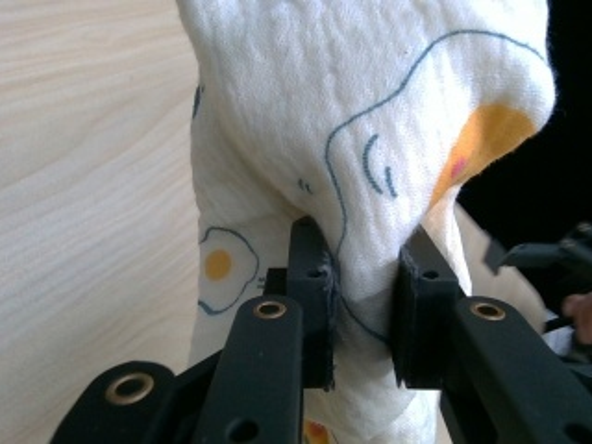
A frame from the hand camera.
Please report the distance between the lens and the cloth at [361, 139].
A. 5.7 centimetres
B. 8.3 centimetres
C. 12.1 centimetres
B. 8.3 centimetres
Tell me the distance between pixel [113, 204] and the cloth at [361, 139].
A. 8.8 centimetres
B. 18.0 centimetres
B. 18.0 centimetres
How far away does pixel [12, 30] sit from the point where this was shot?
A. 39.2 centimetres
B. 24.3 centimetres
B. 24.3 centimetres
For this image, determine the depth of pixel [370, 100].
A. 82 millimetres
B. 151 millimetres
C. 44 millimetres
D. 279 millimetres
A. 82 millimetres
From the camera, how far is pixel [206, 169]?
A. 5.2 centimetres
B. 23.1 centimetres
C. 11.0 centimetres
C. 11.0 centimetres
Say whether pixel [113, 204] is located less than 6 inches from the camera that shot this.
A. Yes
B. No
B. No
